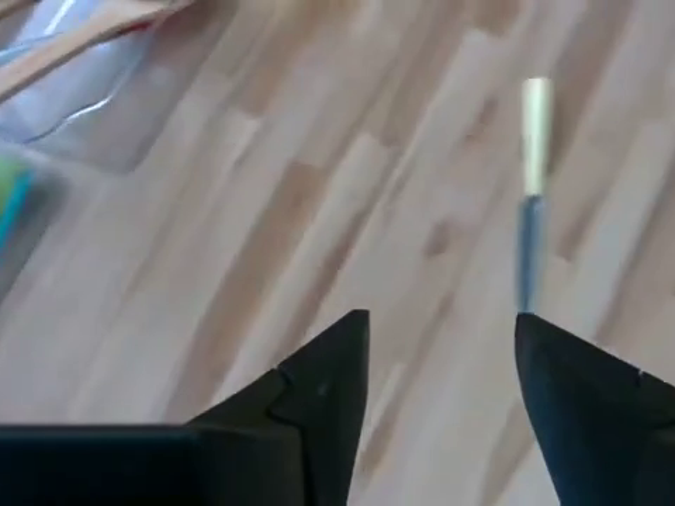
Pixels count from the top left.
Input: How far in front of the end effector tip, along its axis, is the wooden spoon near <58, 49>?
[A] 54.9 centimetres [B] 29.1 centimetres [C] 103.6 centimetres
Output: [B] 29.1 centimetres
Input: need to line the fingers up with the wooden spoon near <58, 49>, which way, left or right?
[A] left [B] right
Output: [A] left
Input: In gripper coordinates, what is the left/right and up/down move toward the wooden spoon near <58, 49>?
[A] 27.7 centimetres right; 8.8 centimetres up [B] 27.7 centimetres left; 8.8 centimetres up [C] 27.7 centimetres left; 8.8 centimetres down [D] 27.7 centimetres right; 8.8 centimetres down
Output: [B] 27.7 centimetres left; 8.8 centimetres up
